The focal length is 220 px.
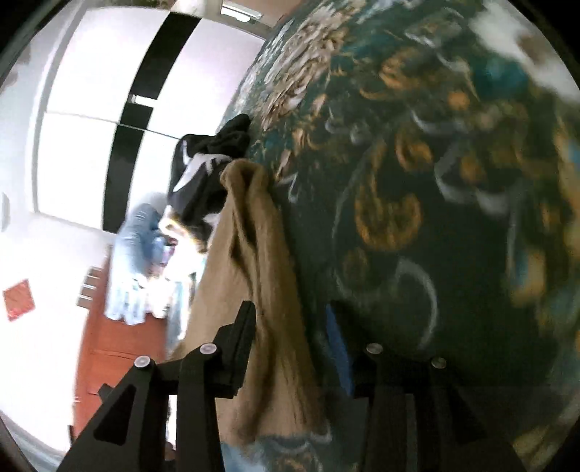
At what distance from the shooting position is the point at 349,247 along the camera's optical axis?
0.410ft

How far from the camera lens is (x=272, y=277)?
0.505 ft

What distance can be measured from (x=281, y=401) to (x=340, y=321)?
71 millimetres

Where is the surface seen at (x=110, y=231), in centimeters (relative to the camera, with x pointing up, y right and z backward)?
(18.9, -177.6, -171.6)

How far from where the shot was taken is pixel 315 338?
13.3cm

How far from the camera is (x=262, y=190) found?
0.741ft

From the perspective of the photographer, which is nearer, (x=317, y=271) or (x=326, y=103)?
(x=317, y=271)

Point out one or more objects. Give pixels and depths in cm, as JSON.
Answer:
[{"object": "black-and-white garment", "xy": [203, 182], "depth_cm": 35.7}, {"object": "dark green floral spread", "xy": [435, 189], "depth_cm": 8.3}, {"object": "reddish wooden cabinet", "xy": [109, 349], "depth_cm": 90.5}]

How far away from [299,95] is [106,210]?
219.3 centimetres

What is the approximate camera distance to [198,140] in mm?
406

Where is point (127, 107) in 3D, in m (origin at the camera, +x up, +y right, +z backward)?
(1.110, -1.248, -1.124)

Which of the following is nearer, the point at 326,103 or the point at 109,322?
the point at 326,103

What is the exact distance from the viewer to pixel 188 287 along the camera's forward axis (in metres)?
0.62

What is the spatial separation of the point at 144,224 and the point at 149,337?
0.73 m

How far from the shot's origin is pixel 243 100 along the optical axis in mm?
669

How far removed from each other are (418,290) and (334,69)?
0.759 ft

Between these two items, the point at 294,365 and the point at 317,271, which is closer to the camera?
the point at 294,365

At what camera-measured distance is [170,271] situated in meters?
0.64
